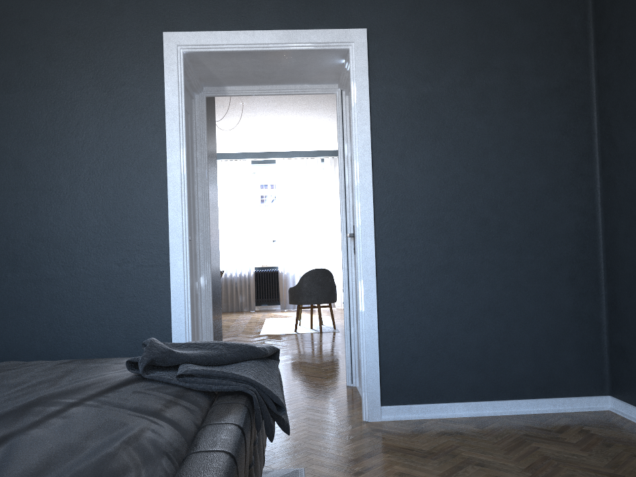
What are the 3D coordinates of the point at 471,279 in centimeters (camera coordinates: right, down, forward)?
(90, 24, 349)

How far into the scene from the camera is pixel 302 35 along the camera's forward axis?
346 cm

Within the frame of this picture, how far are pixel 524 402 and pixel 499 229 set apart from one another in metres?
1.02

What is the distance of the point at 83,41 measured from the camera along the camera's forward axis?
135 inches

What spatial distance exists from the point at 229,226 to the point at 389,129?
7.69 metres

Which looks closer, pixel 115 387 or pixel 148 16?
pixel 115 387

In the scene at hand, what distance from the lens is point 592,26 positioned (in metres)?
3.57

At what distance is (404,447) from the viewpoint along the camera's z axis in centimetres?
294

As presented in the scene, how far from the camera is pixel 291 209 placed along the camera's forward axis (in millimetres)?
10929

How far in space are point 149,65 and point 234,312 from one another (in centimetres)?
777

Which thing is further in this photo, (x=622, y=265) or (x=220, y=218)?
(x=220, y=218)

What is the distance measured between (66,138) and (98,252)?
0.67m

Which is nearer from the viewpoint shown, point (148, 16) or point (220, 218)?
point (148, 16)

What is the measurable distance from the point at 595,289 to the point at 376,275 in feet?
4.29

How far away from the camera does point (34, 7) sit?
3424 mm

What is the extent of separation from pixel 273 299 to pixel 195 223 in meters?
6.75

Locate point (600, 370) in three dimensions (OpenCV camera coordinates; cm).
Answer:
(167, 78, 351)

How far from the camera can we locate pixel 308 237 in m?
10.9

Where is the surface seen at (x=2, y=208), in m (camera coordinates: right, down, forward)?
(-1.79, -0.17, 3.38)

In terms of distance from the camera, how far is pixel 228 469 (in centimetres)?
116

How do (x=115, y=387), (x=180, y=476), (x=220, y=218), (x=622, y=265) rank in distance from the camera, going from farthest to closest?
(x=220, y=218) > (x=622, y=265) > (x=115, y=387) > (x=180, y=476)

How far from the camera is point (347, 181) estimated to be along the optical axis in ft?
14.4

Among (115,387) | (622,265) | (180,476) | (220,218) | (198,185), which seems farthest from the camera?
(220,218)
